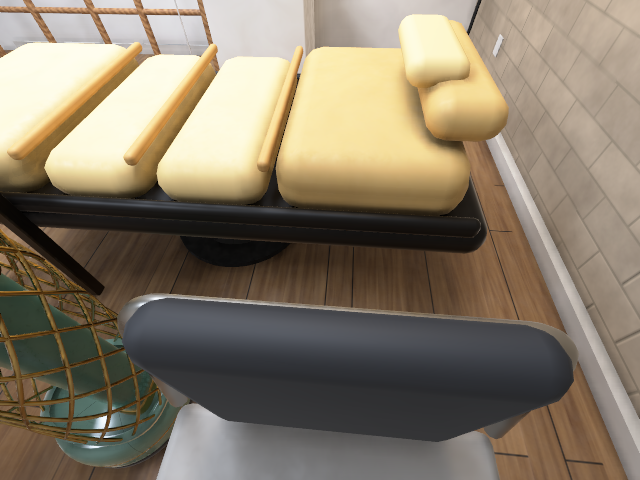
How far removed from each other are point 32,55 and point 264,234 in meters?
1.38

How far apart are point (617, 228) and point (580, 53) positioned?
0.83 m

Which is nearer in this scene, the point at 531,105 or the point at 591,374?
the point at 591,374

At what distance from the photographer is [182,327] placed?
23.7 centimetres

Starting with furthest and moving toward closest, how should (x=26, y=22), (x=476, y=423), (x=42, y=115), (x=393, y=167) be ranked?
(x=26, y=22) > (x=42, y=115) > (x=393, y=167) > (x=476, y=423)

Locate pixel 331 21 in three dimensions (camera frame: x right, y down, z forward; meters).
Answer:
(0.104, -1.974, 2.781)

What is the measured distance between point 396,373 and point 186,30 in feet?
12.08

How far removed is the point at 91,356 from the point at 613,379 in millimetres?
1636

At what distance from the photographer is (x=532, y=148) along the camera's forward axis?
1.69 m

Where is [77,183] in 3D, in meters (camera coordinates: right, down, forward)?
(-0.779, -0.182, 0.989)

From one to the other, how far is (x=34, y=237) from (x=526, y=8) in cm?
272.9

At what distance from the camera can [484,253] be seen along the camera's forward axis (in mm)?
1548

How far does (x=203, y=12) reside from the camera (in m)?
2.35

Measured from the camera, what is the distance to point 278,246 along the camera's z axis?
154.9 cm

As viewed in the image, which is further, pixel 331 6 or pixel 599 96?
pixel 331 6

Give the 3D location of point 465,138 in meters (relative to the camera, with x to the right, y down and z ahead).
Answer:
(0.406, -0.283, 0.859)

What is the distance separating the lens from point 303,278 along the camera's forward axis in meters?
1.47

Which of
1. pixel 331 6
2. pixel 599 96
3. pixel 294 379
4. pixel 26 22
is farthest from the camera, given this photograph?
pixel 26 22

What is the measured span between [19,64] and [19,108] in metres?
0.42

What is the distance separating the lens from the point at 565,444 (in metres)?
1.05

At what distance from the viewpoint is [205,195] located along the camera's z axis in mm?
974

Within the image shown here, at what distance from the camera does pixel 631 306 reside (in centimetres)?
106.8

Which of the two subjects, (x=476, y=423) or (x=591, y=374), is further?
(x=591, y=374)
